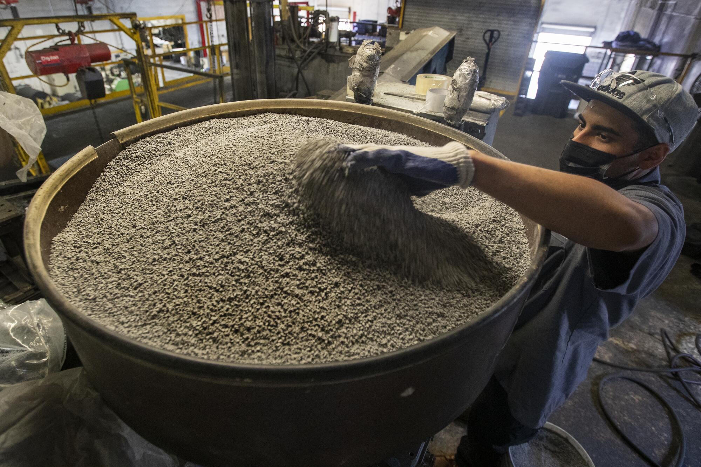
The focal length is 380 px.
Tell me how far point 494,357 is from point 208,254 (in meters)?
0.66

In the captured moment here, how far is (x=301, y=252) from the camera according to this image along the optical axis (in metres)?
0.80

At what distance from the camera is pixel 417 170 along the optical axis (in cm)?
83

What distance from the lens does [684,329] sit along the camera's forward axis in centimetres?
245

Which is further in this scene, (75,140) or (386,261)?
(75,140)

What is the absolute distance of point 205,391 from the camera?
1.88 ft

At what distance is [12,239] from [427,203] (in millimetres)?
2161

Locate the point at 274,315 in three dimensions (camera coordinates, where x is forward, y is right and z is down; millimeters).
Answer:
(705, -141, 151)

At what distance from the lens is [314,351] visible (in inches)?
25.9

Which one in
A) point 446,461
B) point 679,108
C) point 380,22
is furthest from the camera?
point 380,22

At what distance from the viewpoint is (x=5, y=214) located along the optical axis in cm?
183

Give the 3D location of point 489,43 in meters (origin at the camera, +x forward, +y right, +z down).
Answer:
(5.78, 2.12, -2.89)

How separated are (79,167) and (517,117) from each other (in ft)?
20.2

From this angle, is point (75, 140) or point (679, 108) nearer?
point (679, 108)

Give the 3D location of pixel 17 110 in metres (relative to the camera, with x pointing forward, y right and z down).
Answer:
(2.11, -1.85, -0.69)

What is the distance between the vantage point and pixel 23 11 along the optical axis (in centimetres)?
439

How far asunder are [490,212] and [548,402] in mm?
696

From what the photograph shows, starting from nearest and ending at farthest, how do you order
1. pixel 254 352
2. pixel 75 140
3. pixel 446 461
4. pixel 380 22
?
pixel 254 352 < pixel 446 461 < pixel 75 140 < pixel 380 22

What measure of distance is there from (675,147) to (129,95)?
6353 millimetres

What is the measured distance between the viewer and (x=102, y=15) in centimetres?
321

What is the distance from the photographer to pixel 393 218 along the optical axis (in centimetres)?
90

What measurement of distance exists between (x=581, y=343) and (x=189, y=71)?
11.5 feet

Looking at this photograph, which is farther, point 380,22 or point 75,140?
point 380,22
